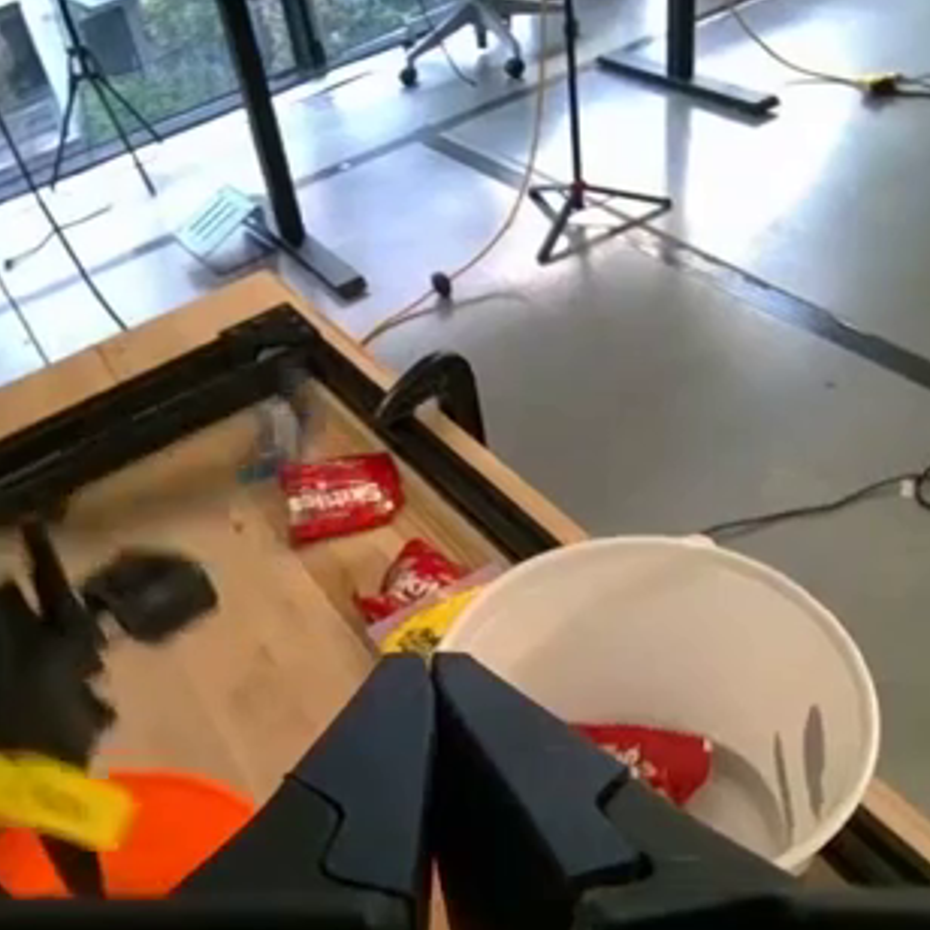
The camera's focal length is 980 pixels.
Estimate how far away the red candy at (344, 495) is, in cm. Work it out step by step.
Real size ≈ 7.0 cm
Edge pixels: (288, 505), (401, 486)
Size in the image = √((401 - 288)² + (505 - 486)²) = 115 px
Depth = focal length × real size / size in the image = 980 × 7.0 / 115 = 59.7 cm
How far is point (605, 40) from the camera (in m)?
3.478
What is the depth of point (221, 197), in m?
3.087
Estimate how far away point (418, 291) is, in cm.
250.4
